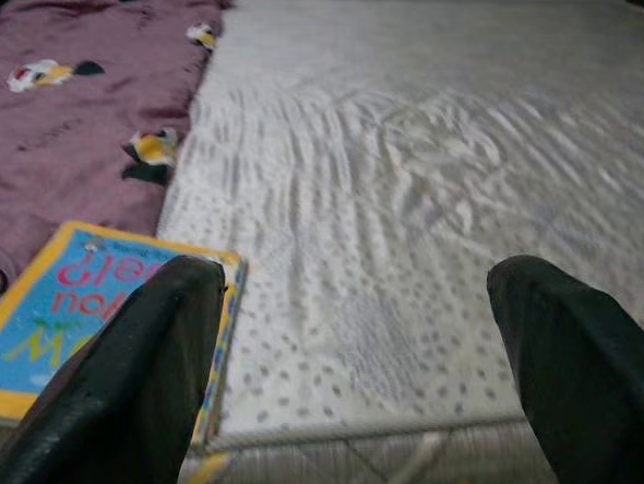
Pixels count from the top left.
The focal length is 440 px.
| measured depth of the spot at pixel <551, 72> | 86.5 centimetres |
| closer one (the spot at pixel <460, 139>, the spot at pixel <385, 235>) | the spot at pixel <385, 235> |
| range to the spot at pixel <290, 317> | 37.6 centimetres |
